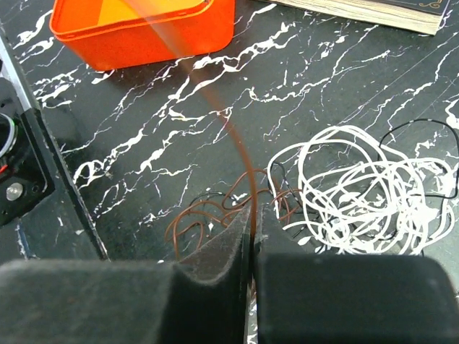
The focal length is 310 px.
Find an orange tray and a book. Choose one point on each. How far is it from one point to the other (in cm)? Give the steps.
Orange tray: pixel (110, 33), depth ≈ 31.3 cm
Book: pixel (410, 13), depth ≈ 27.8 cm
Offset across the image ≈ 28.7 cm
Depth offset = 31.3 - 27.8 = 3.5 cm
Straight-line distance = sqrt(offset across the image^2 + depth offset^2) = sqrt(28.7^2 + 3.5^2) = 28.9 cm
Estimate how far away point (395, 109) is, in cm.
27.3
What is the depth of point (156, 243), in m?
0.28
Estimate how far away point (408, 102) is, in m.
0.27
